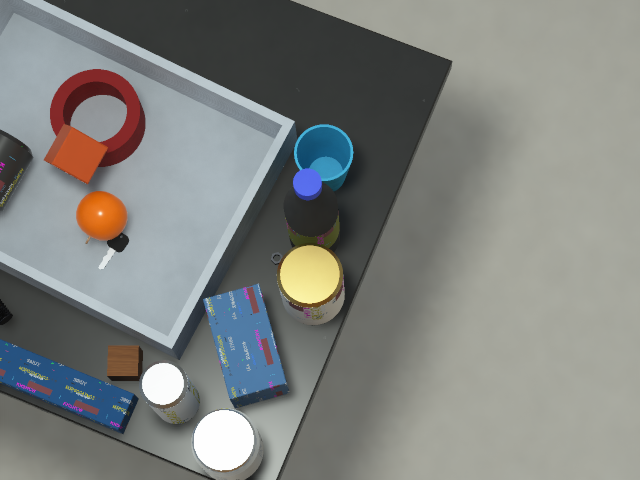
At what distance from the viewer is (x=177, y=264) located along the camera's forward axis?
189.8 cm

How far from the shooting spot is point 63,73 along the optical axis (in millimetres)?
1961

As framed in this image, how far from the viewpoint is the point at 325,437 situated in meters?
2.467

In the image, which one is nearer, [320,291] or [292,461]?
[320,291]

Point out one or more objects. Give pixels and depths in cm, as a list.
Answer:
- bottle [312,211]: 173.1 cm
- box [246,346]: 179.9 cm

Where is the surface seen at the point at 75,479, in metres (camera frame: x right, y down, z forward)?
(-0.375, 0.368, 2.463)

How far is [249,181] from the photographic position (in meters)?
1.920

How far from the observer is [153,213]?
1.914 meters

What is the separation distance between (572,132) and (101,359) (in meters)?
1.010

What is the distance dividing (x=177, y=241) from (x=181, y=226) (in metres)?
0.019

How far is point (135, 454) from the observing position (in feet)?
8.103

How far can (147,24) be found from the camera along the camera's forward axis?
1.976 metres

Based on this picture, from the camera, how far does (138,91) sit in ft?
6.405

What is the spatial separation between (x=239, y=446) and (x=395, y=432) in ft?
2.450

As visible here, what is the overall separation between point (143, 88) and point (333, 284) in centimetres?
37.2

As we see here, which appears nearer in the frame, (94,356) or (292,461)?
(94,356)

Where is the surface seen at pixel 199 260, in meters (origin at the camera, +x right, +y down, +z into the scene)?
(-0.143, 0.024, 1.899)

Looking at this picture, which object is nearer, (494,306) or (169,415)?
(169,415)
